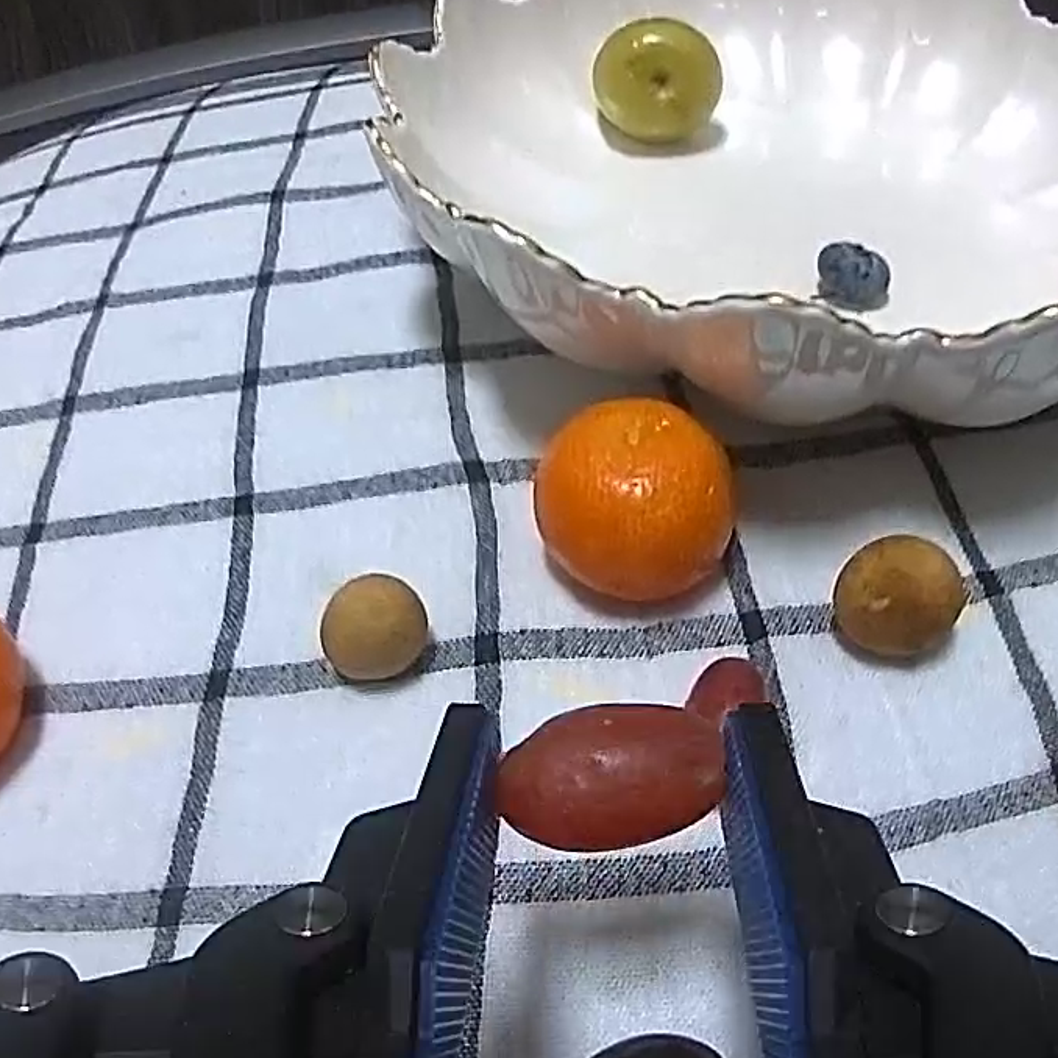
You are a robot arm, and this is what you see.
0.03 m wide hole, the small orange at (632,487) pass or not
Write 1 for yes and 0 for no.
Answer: 0
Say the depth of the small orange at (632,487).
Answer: about 19.8 cm
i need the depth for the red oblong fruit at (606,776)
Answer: about 11.1 cm
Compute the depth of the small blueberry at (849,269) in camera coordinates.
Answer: about 26.7 cm
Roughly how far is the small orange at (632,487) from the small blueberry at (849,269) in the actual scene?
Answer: about 11.5 cm
